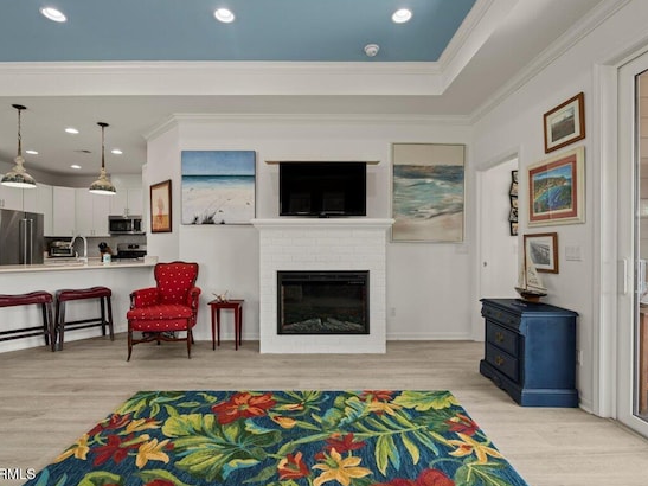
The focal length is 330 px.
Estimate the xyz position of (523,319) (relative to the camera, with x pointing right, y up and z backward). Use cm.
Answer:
(150, -58, -248)

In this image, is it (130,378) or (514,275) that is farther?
(514,275)

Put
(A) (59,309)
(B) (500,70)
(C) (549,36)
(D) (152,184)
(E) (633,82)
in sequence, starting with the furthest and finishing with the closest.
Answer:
(D) (152,184) > (A) (59,309) > (B) (500,70) > (C) (549,36) > (E) (633,82)

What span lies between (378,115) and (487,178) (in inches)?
63.6

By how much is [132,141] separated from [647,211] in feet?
19.6

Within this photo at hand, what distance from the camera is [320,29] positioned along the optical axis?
2842 mm

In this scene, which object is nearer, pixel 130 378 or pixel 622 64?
pixel 622 64

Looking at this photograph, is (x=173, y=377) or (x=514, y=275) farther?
(x=514, y=275)

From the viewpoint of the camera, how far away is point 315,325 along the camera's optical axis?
377 cm

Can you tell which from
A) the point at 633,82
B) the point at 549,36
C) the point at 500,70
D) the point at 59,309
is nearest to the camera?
the point at 633,82

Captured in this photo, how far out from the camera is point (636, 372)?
221 cm

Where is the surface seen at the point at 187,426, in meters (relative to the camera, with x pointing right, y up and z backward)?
(-0.92, -1.23, -2.18)

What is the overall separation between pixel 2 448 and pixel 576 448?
11.3ft

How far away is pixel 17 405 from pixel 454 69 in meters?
4.71

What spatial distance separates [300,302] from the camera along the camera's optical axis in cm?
379

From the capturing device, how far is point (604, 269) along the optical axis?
231 centimetres

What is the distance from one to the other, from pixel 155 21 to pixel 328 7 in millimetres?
1464

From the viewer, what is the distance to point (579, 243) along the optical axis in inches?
98.6

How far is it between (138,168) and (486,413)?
281 inches

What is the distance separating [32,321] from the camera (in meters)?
3.92

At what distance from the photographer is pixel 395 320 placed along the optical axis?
4225mm

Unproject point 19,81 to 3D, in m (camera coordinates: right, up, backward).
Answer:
(-3.24, 1.72, -3.43)

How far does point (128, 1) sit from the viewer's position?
8.26 feet
